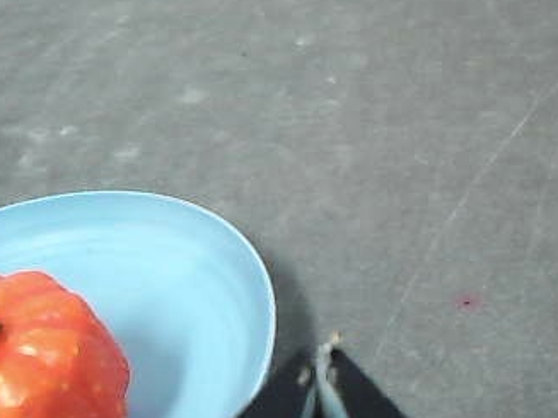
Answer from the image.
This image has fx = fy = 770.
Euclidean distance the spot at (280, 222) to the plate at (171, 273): 0.06 m
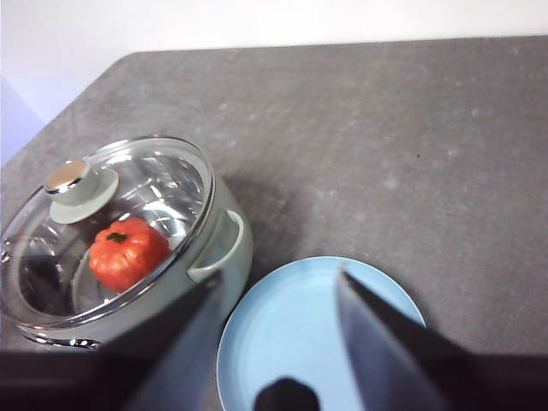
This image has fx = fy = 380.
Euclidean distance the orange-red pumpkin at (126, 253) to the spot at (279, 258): 0.17 m
